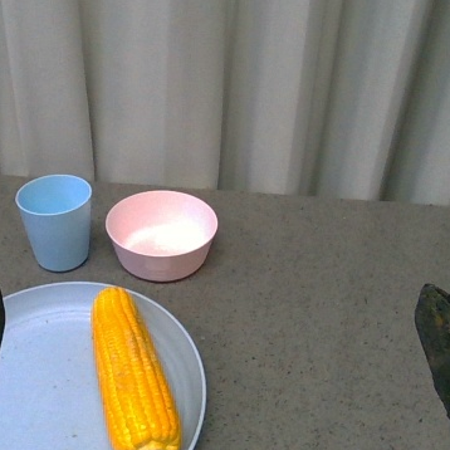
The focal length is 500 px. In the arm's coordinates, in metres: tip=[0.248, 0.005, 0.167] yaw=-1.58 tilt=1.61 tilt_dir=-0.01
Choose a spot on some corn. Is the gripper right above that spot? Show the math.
Corn: pixel (142, 420)
Spot straight below the gripper: below the picture
Offset right in the picture ~ -0.025 m
Offset up in the picture ~ 0.143 m
Picture right, in the arm's axes = (cos(yaw), sin(yaw)) = (cos(-1.58), sin(-1.58)) = (-0.009, -1.000)
Picture up, in the arm's axes = (-sin(yaw), cos(yaw)) = (1.000, -0.009)
Move = offset right * picture right + offset up * picture up = -0.025 * (-0.009, -1.000) + 0.143 * (1.000, -0.009) = (0.143, 0.024) m
Target = tip + move = (0.248, 0.005) + (0.143, 0.024) = (0.391, 0.029) m
Distance to move = sqrt(0.143**2 + 0.024**2) = 0.145 m
Lined up (within 0.02 m)? 0.145 >= 0.02, so no
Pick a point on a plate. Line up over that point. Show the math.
Plate: pixel (45, 426)
Spot straight below the gripper: below the picture
Offset right in the picture ~ -0.102 m
Offset up in the picture ~ 0.170 m
Picture right, in the arm's axes = (cos(yaw), sin(yaw)) = (cos(-1.58), sin(-1.58)) = (-0.009, -1.000)
Picture up, in the arm's axes = (-sin(yaw), cos(yaw)) = (1.000, -0.009)
Move = offset right * picture right + offset up * picture up = -0.102 * (-0.009, -1.000) + 0.170 * (1.000, -0.009) = (0.171, 0.100) m
Target = tip + move = (0.248, 0.005) + (0.171, 0.100) = (0.419, 0.105) m
Distance to move = sqrt(0.171**2 + 0.100**2) = 0.198 m
Lined up to begin with (within 0.02 m)? 0.198 >= 0.02, so no
